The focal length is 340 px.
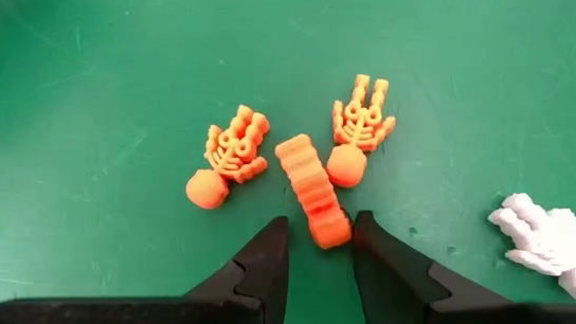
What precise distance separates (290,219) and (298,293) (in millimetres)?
22

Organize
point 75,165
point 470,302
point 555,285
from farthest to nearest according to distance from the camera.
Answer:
point 75,165, point 555,285, point 470,302

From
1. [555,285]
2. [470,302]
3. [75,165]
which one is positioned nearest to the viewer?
[470,302]

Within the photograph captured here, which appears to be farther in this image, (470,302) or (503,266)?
(503,266)

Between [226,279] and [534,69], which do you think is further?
[534,69]

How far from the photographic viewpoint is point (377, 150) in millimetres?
103

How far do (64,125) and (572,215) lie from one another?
157mm

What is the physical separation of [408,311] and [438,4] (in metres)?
0.09

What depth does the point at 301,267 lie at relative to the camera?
100 mm

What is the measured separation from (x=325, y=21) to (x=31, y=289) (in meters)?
0.13

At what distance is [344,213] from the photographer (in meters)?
0.10

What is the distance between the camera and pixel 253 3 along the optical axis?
117mm

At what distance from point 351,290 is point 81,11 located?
0.13 meters

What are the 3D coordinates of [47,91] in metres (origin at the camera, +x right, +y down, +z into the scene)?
(-0.085, -0.025, 0.121)

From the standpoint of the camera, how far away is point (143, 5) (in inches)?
4.83

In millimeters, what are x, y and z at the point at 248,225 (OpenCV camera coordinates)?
(-12, 19, 104)

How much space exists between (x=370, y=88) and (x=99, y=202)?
0.307 ft

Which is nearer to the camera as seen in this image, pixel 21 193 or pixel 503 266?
pixel 503 266

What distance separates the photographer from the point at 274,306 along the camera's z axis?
0.07 metres

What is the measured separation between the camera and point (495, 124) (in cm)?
9.9

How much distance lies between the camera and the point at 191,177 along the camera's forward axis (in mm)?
109

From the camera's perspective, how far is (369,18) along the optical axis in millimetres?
111

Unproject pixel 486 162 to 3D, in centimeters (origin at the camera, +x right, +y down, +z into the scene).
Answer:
(5.6, 0.0, 9.7)
